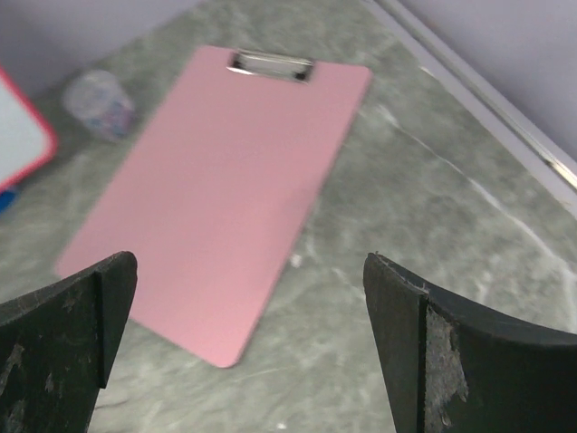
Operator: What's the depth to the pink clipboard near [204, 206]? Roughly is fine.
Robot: 0.37 meters.
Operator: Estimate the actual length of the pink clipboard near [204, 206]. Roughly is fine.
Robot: 0.30 meters.
